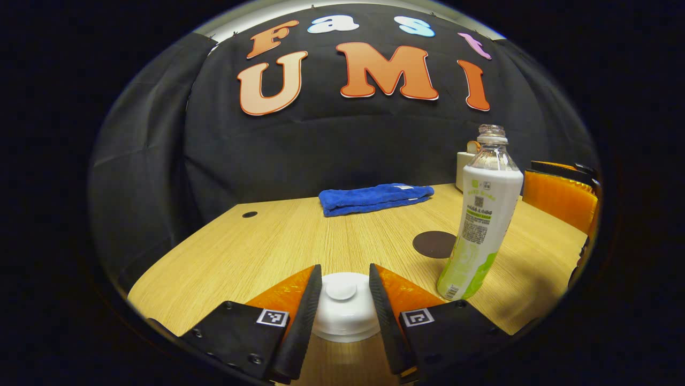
> Does the white teacup lid at [342, 306] or point [272, 272] sit farther from the camera?
point [272, 272]
> Which sits closer to the camera, point [427, 271] or point [347, 179], in this frame?
point [427, 271]
> Find the distance between the white teacup lid at [342, 306] and point [272, 272]. Measure in inches.
8
